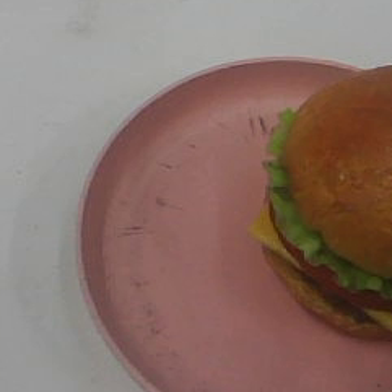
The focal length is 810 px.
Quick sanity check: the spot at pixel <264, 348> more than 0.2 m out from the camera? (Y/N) Y
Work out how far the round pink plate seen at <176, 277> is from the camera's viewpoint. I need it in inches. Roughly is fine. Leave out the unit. 15
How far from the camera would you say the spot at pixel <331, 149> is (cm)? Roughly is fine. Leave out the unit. 32
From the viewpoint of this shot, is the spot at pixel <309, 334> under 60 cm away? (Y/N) Y
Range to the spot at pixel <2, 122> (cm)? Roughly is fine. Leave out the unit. 44
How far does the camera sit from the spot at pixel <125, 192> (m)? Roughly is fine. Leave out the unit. 0.40
